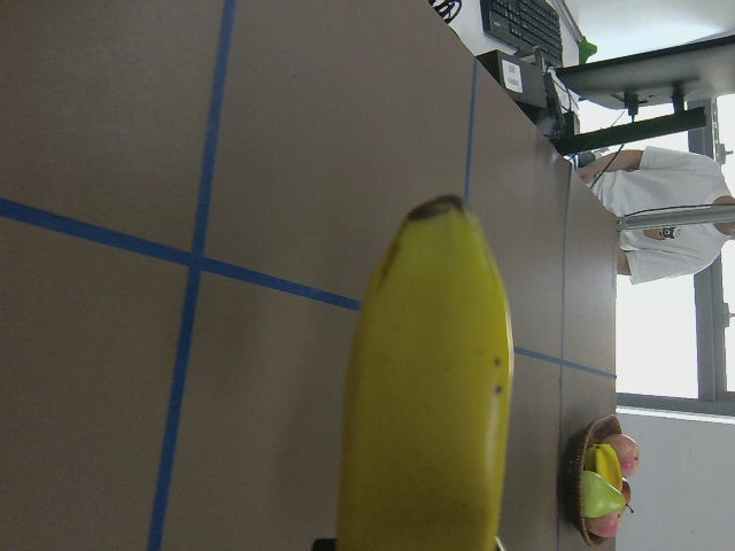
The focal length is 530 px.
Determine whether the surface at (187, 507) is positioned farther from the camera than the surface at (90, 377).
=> Yes.
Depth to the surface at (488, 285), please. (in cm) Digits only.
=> 10.9
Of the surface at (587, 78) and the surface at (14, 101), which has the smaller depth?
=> surface at (14, 101)
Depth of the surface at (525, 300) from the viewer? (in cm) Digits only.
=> 85.7
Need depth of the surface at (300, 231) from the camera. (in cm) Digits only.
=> 46.9
